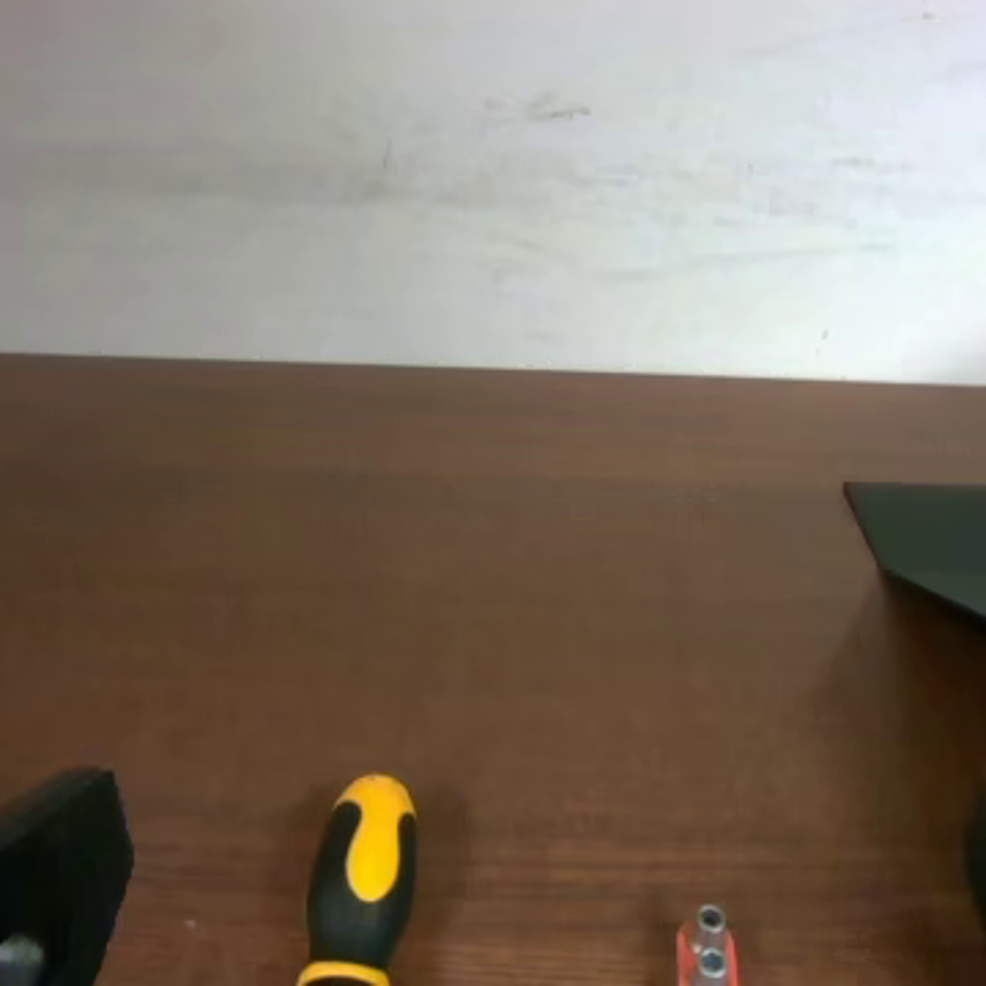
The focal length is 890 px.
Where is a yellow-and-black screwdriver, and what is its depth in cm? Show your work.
Location: (365, 864)
Edges: (309, 877), (413, 887)
Size in pixels = √((413 − 309)² + (887 − 877)²) = 104 px
True size ≈ 2.9 cm
Depth = focal length × true size ÷ size in pixels = 890 × 2.9 ÷ 104 = 24.8 cm
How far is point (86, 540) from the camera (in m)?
0.44
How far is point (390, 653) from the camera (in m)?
0.37
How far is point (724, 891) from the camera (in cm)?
27.8
